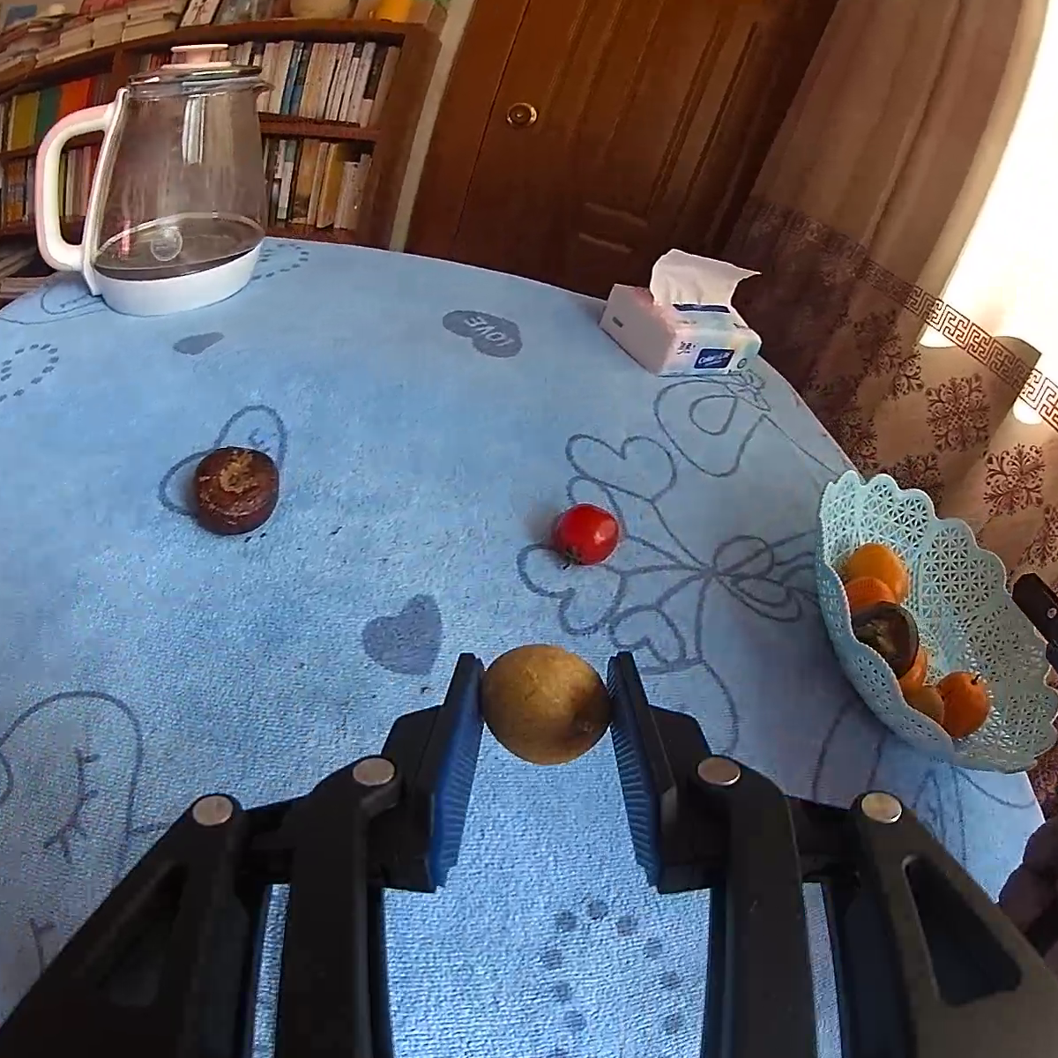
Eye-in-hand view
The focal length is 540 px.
For the red tomato, the width is 29 mm.
The distance of the pale blue lattice basket at (959, 602) from the dark brown round fruit at (234, 483) is about 446 mm.
The camera sees the pale blue lattice basket at a depth of 304 mm.
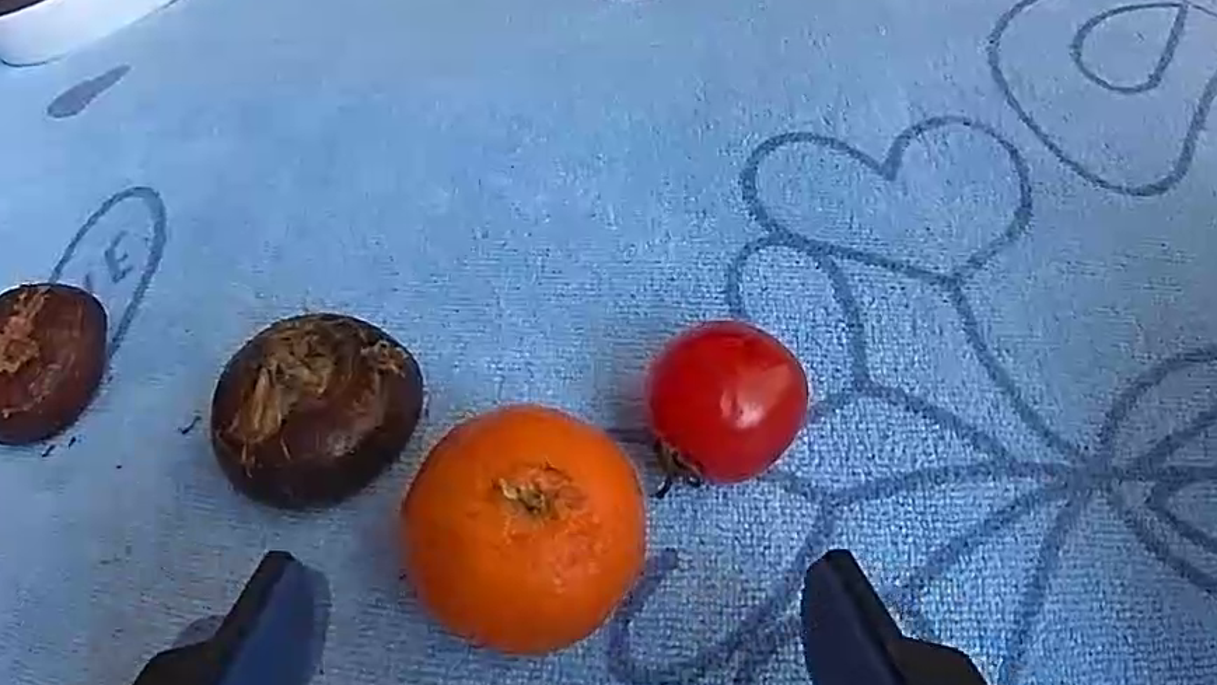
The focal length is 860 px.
For the orange at (525, 513), the width is 36 mm.
The distance of the orange at (525, 513) from the red tomato at (727, 392) is about 42 mm.
The camera sees the red tomato at (727, 392) at a depth of 141 mm.
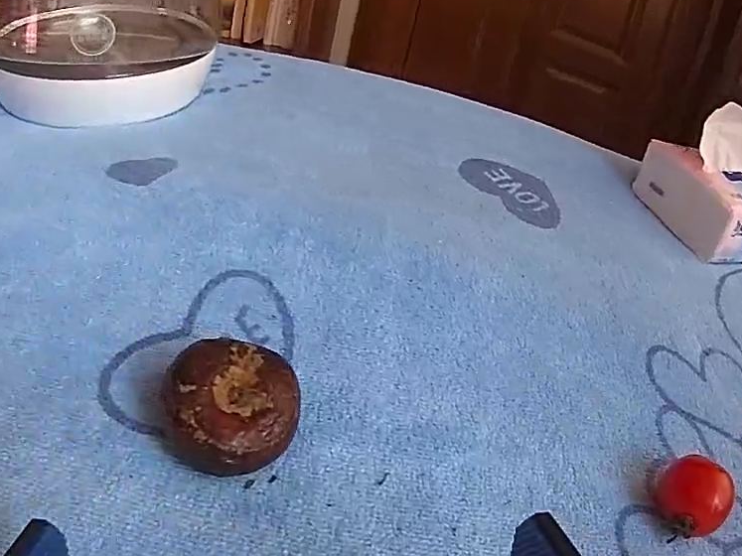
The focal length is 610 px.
For the dark brown round fruit at (232, 400), the width is 37 mm.
The distance of the tissue pack at (718, 194) from the red tomato at (695, 494) is about 256 mm.
The camera sees the tissue pack at a depth of 316 mm.
